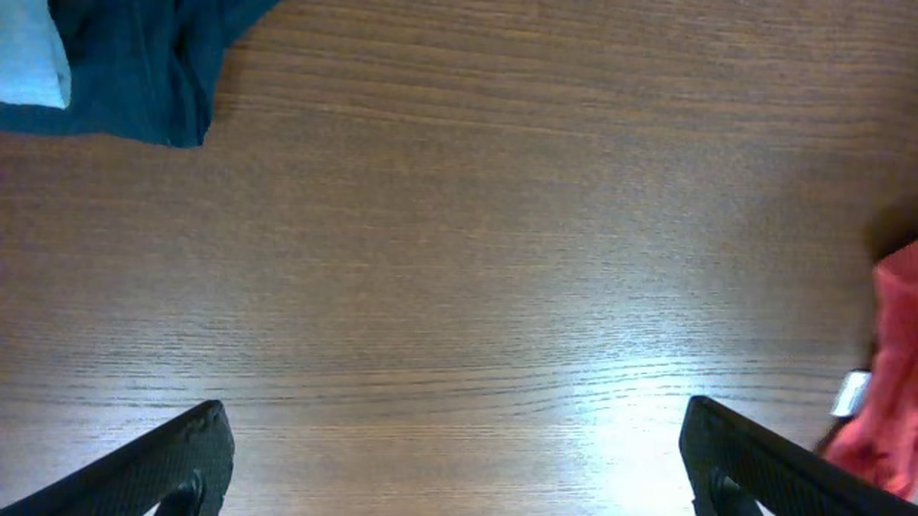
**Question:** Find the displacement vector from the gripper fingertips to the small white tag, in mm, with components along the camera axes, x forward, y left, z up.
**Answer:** [216, -264, -62]

